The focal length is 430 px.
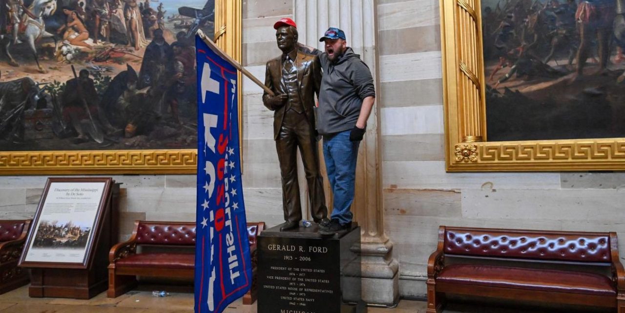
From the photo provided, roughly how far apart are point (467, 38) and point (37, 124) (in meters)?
6.16

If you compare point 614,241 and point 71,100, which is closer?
point 614,241

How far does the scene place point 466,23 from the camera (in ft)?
16.3

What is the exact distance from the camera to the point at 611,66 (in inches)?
179

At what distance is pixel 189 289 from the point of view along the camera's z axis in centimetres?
563

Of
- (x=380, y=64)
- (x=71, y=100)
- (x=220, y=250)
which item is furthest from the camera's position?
(x=71, y=100)

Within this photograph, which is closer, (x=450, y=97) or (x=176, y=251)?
(x=450, y=97)

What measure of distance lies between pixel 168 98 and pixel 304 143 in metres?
2.94

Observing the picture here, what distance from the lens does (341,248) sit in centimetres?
355

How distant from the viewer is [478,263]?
4.86 meters

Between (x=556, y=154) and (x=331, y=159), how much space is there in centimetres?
251

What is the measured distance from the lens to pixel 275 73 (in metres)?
4.06

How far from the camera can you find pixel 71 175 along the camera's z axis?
6.28 metres

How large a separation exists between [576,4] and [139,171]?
228 inches

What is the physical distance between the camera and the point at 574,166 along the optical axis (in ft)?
14.9

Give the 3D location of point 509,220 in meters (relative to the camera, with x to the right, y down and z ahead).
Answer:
(2.20, 0.72, 4.81)

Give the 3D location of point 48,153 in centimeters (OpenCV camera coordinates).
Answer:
(-388, -5, 632)

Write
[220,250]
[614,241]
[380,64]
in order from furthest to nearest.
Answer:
[380,64], [614,241], [220,250]

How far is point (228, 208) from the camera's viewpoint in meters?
3.21

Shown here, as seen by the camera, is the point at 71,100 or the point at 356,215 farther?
the point at 71,100

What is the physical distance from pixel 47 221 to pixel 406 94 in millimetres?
4838

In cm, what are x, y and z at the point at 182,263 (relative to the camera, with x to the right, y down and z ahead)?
(-154, 126, 508)

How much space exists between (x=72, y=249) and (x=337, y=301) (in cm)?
362
